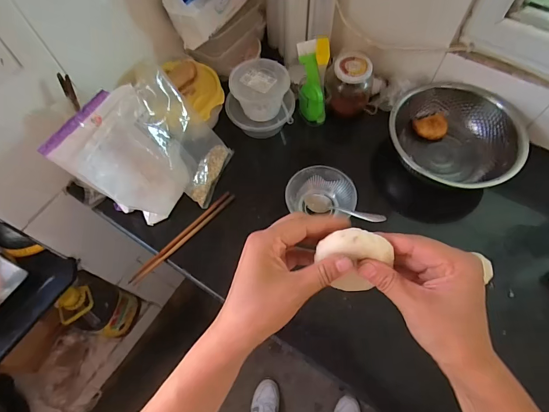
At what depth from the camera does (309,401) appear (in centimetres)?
118.8

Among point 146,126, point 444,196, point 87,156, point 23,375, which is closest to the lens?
point 87,156

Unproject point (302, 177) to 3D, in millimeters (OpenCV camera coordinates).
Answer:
(51, -53, 616)

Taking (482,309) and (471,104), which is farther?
(471,104)

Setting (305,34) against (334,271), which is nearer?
(334,271)

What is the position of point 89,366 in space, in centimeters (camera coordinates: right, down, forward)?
(-62.3, 53.9, 113.2)

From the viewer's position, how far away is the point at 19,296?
734mm

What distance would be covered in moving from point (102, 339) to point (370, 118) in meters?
1.133

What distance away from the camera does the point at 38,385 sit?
1052 mm

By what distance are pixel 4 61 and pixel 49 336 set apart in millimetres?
883

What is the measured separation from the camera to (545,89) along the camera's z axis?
59.6 centimetres

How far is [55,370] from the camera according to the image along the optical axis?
3.527 feet

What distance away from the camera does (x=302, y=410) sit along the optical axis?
1.183 m

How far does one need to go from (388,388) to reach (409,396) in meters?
0.029

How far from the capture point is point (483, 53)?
61.9 cm

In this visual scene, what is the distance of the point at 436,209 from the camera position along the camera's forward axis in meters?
0.765

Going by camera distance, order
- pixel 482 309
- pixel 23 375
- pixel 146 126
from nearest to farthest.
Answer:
1. pixel 482 309
2. pixel 146 126
3. pixel 23 375

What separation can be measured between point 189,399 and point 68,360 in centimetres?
108.4

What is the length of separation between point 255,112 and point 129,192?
0.943 feet

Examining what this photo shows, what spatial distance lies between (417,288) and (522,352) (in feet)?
1.350

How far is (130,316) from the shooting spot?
113.5 centimetres

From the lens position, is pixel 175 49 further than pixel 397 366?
Yes

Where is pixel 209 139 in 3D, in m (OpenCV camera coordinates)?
(-0.125, -0.129, 0.646)
